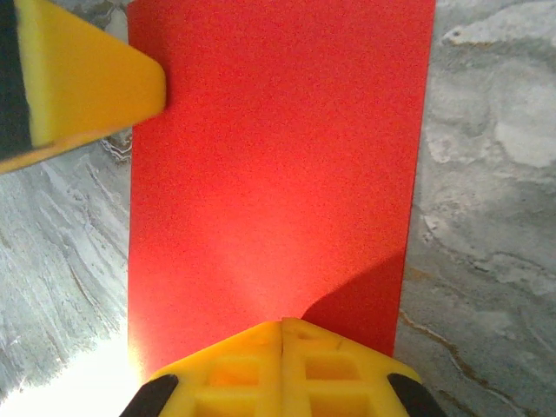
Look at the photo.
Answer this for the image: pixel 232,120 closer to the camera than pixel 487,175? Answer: Nope
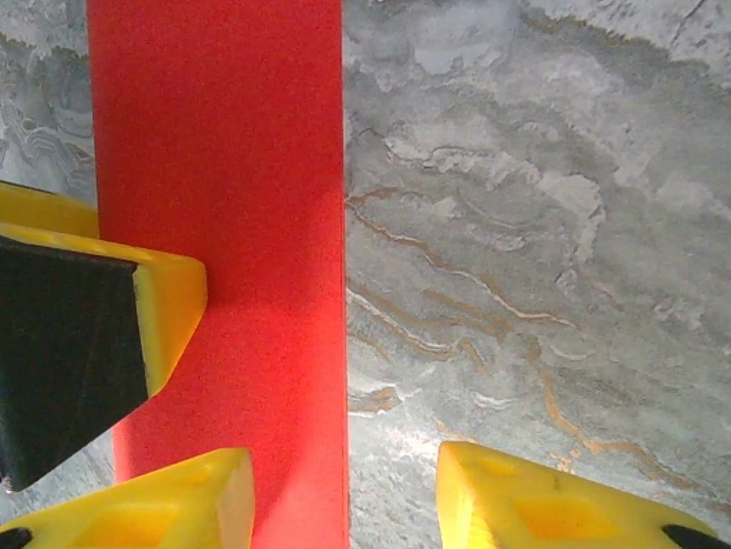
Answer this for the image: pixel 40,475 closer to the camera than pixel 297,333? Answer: Yep
